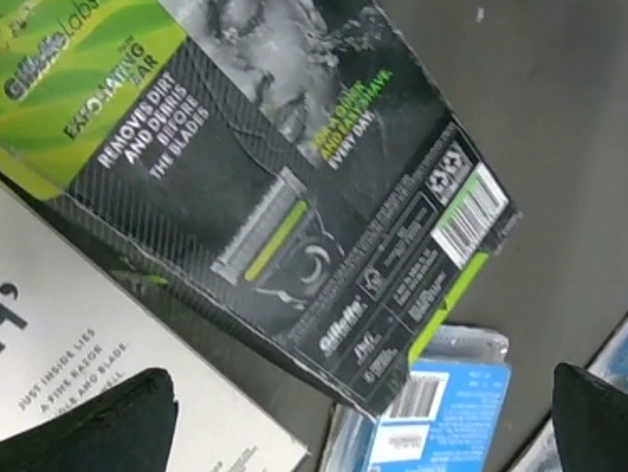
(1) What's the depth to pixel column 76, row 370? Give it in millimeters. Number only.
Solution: 186
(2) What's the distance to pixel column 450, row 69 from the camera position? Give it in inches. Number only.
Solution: 11.2
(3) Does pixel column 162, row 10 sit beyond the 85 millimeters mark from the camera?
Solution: Yes.
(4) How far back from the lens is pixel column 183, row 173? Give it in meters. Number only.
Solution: 0.173
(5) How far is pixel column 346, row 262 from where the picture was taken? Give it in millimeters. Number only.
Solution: 207
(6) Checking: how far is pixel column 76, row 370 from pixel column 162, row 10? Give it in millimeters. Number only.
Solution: 99
